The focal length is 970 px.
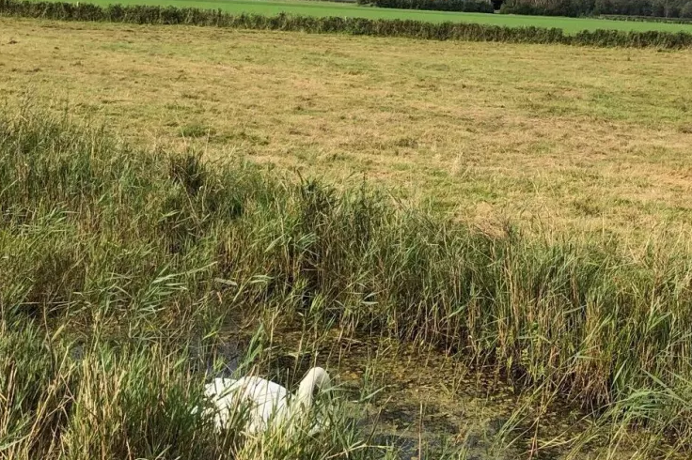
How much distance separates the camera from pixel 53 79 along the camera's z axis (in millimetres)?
22604

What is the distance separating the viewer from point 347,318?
6.70 meters

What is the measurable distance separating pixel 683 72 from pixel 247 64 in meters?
15.7

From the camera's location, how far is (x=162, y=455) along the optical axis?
12.6 ft

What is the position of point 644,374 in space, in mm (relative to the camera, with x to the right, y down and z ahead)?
(1700, 823, 5361)

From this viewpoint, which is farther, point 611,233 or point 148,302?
point 611,233

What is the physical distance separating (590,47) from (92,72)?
102 ft

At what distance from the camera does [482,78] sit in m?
29.3

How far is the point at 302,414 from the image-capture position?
400cm

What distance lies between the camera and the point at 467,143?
640 inches

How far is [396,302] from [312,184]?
1.73 m

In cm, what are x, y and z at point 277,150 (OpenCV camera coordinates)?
(-96, -114, 1437)

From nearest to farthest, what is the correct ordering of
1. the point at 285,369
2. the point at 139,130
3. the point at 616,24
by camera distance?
1. the point at 285,369
2. the point at 139,130
3. the point at 616,24

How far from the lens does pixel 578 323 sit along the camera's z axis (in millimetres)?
5787

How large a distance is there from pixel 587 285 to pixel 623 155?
10.1 m

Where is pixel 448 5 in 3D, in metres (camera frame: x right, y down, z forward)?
(8.31, -18.14, 78.79)

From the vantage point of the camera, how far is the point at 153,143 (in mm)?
12938

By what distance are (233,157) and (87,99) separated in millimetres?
9189

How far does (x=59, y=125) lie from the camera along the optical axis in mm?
11222

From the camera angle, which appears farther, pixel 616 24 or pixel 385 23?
pixel 616 24

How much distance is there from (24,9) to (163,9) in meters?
6.47

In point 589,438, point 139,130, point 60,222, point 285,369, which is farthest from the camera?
point 139,130

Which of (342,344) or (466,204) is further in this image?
(466,204)
